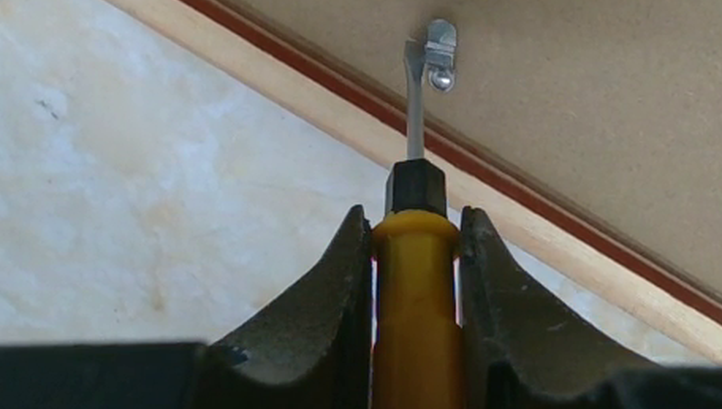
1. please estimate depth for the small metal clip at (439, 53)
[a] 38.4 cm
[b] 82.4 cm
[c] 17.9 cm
c
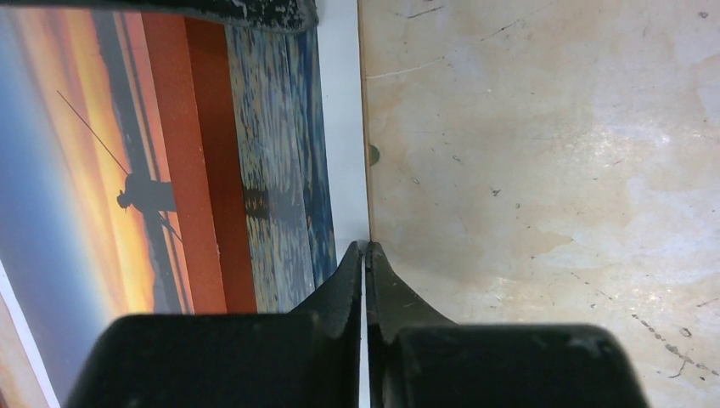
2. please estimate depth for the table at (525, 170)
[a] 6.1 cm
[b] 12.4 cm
b
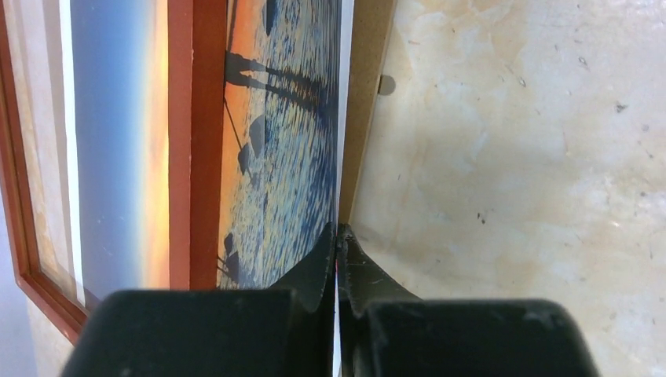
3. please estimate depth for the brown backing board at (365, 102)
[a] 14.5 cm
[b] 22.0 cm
a
